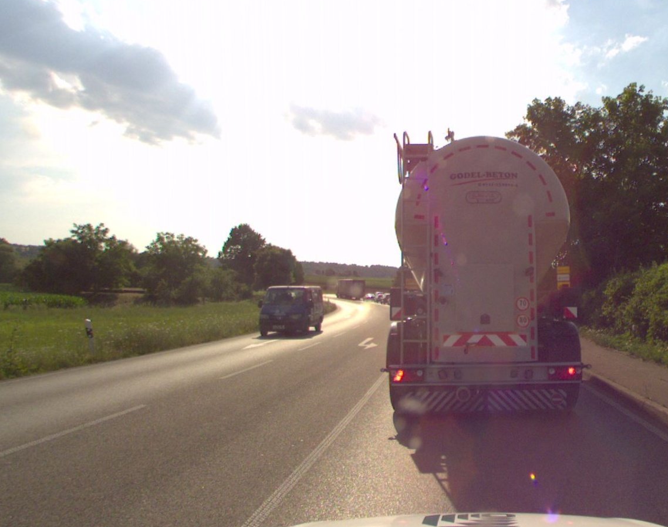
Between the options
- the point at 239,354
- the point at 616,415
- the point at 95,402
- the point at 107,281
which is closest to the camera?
the point at 616,415

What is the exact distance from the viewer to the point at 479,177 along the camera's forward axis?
7330mm

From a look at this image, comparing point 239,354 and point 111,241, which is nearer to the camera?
point 239,354

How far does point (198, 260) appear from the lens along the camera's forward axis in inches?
3290

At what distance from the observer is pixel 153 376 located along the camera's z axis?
41.4ft

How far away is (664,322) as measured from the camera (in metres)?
11.9

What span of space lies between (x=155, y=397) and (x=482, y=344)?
5476mm

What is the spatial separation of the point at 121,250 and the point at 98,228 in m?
3.73

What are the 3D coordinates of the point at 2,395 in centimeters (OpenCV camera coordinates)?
(-517, 216, 1058)

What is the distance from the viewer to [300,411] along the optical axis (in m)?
8.11

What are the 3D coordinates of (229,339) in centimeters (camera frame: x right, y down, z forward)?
(-373, 292, 2319)

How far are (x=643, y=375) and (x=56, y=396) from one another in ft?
32.2

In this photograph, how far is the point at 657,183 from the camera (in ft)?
77.5

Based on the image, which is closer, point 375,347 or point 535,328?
point 535,328

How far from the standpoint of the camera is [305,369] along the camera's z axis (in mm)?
13006

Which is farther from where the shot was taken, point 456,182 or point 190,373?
point 190,373

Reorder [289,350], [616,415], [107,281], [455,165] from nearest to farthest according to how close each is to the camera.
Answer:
[616,415], [455,165], [289,350], [107,281]

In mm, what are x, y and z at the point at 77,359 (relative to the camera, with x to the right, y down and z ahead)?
(-5832, 2302, 15167)

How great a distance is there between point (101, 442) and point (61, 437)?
0.58 metres

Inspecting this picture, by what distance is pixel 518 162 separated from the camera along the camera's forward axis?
24.3 ft

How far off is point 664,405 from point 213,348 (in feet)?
48.8

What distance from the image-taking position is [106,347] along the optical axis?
652 inches

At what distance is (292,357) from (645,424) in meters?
10.8
